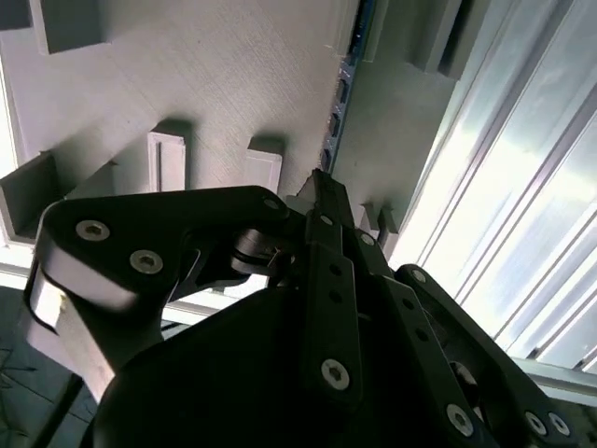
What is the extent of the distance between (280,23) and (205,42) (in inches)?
1.34

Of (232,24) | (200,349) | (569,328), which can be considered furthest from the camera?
(569,328)

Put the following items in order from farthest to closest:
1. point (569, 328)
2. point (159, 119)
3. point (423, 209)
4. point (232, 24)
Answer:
point (569, 328)
point (423, 209)
point (159, 119)
point (232, 24)

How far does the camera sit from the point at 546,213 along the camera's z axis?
0.209 metres

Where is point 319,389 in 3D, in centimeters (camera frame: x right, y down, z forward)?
(0.4, 2.8, 6.2)

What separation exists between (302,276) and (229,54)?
0.117m

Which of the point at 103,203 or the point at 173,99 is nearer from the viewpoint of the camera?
the point at 103,203

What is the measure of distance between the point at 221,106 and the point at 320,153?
5.3 centimetres

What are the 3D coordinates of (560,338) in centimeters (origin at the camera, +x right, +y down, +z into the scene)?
(19.1, 8.5, 26.5)

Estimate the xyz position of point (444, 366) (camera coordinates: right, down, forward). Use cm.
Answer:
(3.2, 3.2, 8.0)

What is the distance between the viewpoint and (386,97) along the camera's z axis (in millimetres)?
173

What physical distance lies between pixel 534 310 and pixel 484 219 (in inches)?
3.57

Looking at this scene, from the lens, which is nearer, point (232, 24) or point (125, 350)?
point (125, 350)

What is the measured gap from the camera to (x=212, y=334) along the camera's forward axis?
71mm

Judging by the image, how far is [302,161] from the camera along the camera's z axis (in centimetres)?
19.1

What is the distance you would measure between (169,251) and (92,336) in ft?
0.072

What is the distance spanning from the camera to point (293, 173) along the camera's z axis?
0.638 feet

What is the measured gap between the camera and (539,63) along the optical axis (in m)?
0.168

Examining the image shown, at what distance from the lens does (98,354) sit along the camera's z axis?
0.223ft

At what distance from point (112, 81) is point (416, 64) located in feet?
0.455

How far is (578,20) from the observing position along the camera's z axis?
0.159m

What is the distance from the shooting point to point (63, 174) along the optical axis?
0.201 meters

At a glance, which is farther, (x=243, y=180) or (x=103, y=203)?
(x=243, y=180)
